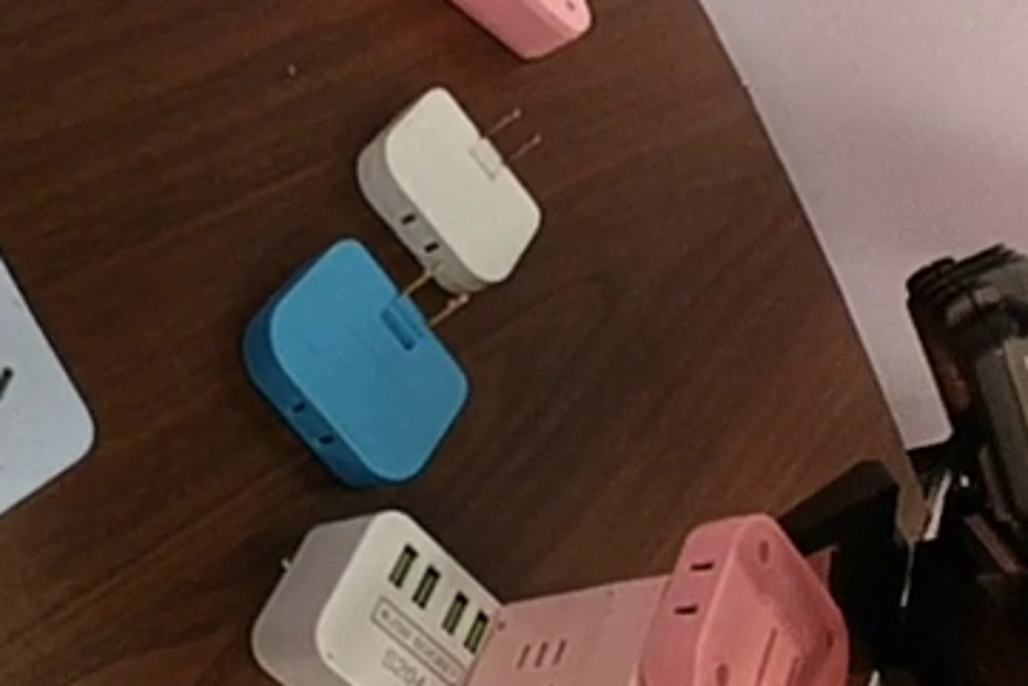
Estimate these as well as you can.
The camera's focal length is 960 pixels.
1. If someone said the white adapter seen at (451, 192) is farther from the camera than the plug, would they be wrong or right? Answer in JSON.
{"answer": "right"}
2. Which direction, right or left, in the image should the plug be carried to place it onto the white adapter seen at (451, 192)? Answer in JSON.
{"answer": "left"}
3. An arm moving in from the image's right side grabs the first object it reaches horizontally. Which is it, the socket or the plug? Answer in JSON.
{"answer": "the plug"}
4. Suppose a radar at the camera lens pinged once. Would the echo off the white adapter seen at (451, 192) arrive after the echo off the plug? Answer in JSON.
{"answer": "yes"}
